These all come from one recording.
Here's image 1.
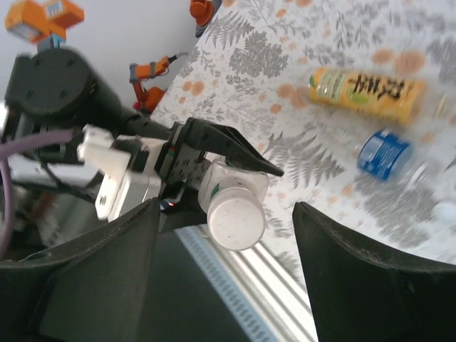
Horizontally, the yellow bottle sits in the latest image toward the right.
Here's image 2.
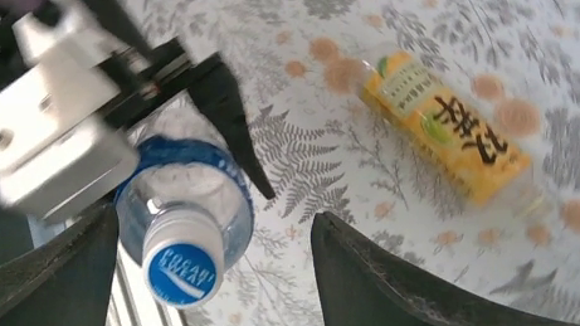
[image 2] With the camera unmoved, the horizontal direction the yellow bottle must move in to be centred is left.
